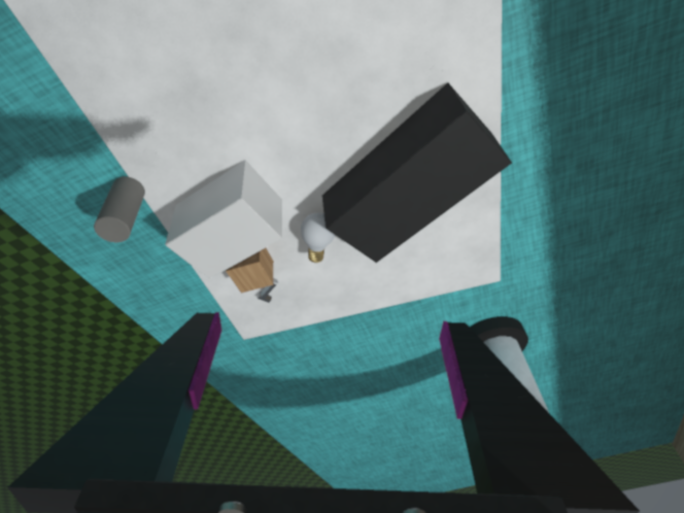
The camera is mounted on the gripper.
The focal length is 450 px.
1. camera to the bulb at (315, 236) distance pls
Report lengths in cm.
42.2 centimetres
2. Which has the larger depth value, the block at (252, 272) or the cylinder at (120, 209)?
the block
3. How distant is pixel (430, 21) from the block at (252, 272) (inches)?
10.6 inches
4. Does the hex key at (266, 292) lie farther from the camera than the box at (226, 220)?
yes
